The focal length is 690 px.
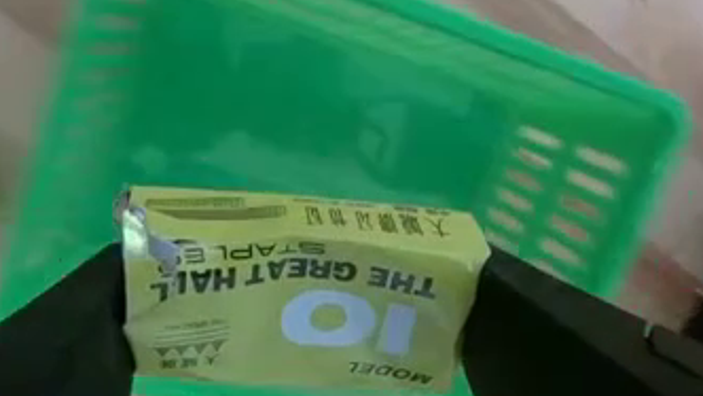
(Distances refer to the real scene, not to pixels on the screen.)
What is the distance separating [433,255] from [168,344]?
0.123 ft

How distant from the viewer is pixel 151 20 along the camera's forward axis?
0.20 meters

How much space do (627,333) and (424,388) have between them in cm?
3.4

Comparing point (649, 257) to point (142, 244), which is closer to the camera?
point (142, 244)

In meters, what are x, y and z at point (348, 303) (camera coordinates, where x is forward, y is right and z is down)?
(0.096, -0.001, 0.014)

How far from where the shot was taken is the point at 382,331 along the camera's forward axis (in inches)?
3.93

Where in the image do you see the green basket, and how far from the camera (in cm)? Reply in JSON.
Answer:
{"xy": [206, 60], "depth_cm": 20.3}

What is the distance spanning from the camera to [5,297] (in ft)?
0.58

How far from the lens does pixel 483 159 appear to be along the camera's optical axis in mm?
237

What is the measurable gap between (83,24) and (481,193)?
143 mm

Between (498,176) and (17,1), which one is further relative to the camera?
(498,176)

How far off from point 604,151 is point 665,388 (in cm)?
14.4

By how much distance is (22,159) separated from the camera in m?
0.20

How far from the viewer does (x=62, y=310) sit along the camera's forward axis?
76 mm

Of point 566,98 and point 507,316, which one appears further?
point 566,98

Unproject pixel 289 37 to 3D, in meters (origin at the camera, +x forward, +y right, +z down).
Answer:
(0.207, -0.019, -0.049)

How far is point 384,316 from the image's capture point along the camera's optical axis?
9.9 centimetres

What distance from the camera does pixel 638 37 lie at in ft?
0.79
